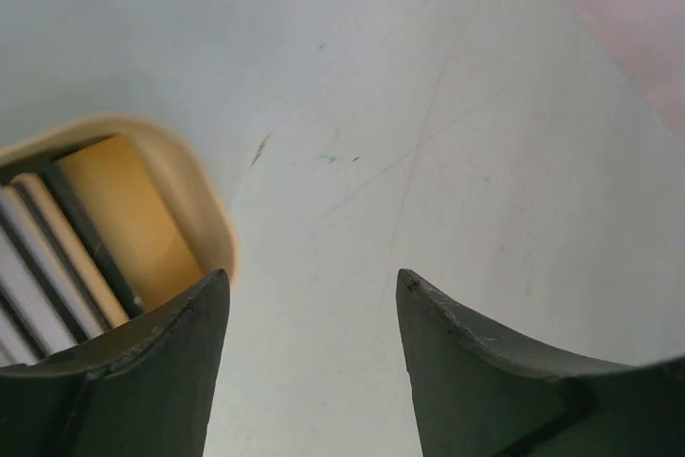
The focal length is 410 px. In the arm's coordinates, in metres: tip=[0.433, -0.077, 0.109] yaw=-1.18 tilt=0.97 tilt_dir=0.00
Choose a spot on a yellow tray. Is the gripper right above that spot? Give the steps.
Yellow tray: pixel (210, 224)
Where the gripper would land: (230, 258)
Gap right in the image ≈ -0.012 m
Gap up in the image ≈ 0.019 m
Image right, in the arm's axes = (cos(yaw), sin(yaw)) = (cos(-1.18), sin(-1.18)) = (0.381, -0.925)
Image up, in the arm's axes = (-sin(yaw), cos(yaw)) = (0.925, 0.381)
Move = gap right × image right + gap up × image up = -0.012 × (0.381, -0.925) + 0.019 × (0.925, 0.381) = (0.013, 0.018) m
Goal = tip + move = (0.433, -0.077) + (0.013, 0.018) = (0.446, -0.059) m
Distance to move = √(0.013² + 0.018²) = 0.022 m
Lined up (within 0.02 m)? 0.022 ≥ 0.02, so no
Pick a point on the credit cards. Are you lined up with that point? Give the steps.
Credit cards: pixel (15, 267)
Where the gripper would land: (230, 258)
Gap right in the image ≈ -0.097 m
Gap up in the image ≈ 0.002 m
Image right, in the arm's axes = (cos(yaw), sin(yaw)) = (cos(-1.18), sin(-1.18)) = (0.381, -0.925)
Image up, in the arm's axes = (-sin(yaw), cos(yaw)) = (0.925, 0.381)
Move = gap right × image right + gap up × image up = -0.097 × (0.381, -0.925) + 0.002 × (0.925, 0.381) = (-0.035, 0.090) m
Goal = tip + move = (0.433, -0.077) + (-0.035, 0.090) = (0.398, 0.013) m
Distance to move = √((-0.035)² + 0.090²) = 0.097 m
Lined up (within 0.02 m)? 0.097 ≥ 0.02, so no
